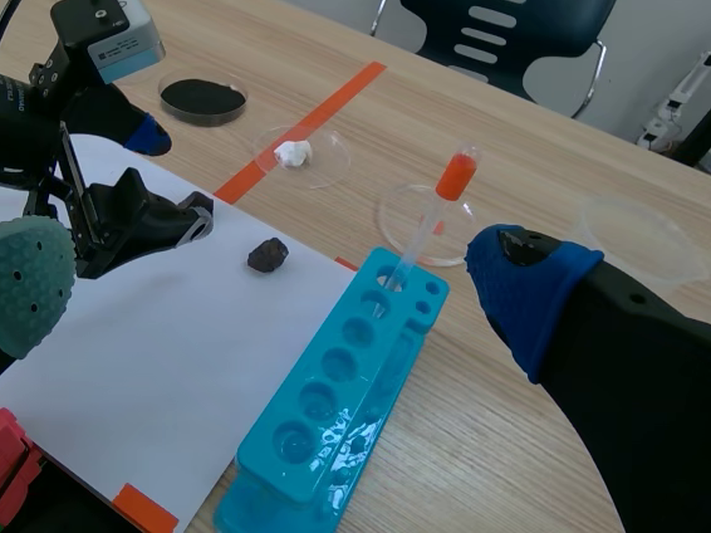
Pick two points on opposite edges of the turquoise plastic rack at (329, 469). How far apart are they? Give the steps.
Real span ≈ 5.3 cm
Edges: (283, 381), (381, 428)
Apparent span = √((381 − 283)² + (428 − 381)²) = 109 px
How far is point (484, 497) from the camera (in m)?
0.281
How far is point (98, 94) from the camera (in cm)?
31.7
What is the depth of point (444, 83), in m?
0.610
